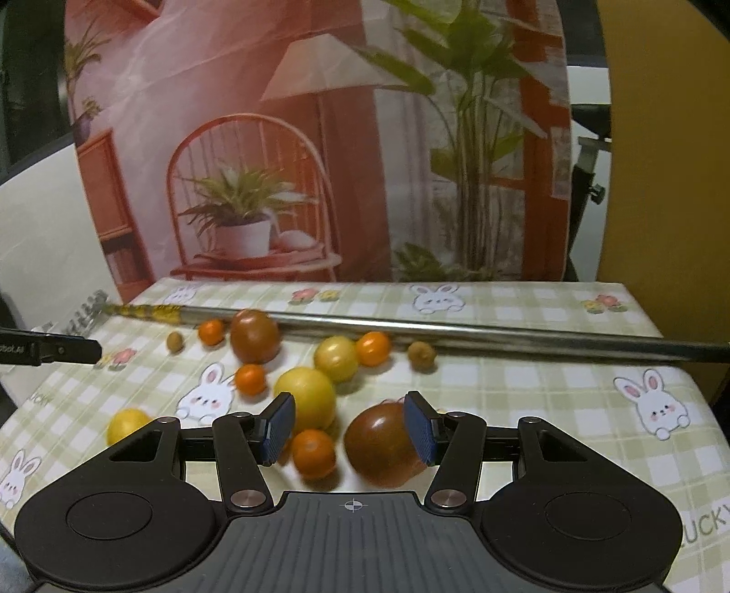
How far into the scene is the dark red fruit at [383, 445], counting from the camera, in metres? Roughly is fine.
About 0.21 metres
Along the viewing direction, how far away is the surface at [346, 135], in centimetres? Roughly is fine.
About 58 centimetres
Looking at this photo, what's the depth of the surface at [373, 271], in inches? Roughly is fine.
About 29 inches
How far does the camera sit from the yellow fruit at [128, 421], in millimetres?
About 251 millimetres
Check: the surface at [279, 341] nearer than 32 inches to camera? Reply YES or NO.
YES
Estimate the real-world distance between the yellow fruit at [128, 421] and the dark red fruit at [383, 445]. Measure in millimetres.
About 226 millimetres
